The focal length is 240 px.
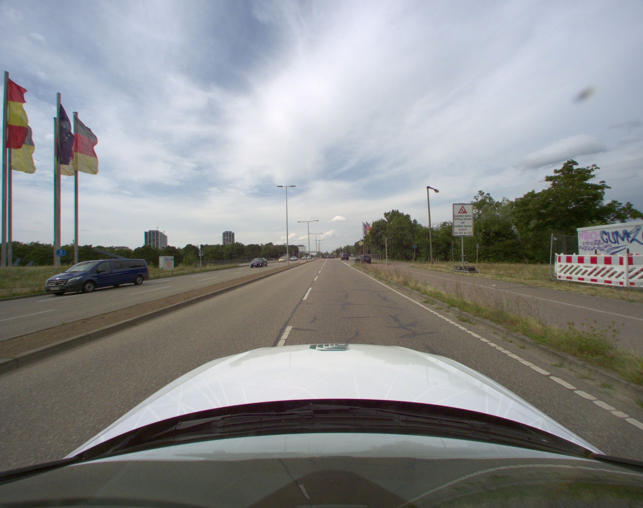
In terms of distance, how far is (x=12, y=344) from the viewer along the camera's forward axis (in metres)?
4.17

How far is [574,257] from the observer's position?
8.81 m

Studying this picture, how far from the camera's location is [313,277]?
16351 millimetres

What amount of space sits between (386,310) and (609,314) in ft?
15.0

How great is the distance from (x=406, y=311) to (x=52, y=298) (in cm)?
1717

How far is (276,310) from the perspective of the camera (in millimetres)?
6822

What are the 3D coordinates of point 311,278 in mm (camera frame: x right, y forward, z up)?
(-915, 15199, -1649)

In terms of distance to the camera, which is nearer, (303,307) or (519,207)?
(303,307)

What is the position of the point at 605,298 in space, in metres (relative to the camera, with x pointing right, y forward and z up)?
(7.40, 6.37, -1.19)

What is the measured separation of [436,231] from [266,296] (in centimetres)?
3488

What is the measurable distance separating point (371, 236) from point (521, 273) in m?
36.4

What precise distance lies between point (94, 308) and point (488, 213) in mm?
42685

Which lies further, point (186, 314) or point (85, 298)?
point (85, 298)

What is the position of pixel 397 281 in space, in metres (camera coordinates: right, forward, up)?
(3.30, 11.12, -1.32)

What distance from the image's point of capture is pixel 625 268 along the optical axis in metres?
7.33

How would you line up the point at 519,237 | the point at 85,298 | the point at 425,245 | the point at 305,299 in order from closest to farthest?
the point at 305,299 → the point at 85,298 → the point at 519,237 → the point at 425,245

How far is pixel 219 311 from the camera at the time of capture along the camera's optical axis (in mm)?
6837

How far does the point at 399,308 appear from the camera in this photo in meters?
6.67

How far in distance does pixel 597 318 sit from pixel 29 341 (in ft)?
35.3

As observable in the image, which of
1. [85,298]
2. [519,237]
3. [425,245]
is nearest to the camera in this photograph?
[85,298]

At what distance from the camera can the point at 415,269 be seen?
62.0ft

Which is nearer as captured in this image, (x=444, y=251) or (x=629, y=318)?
(x=629, y=318)

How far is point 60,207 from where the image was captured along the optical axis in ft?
85.2
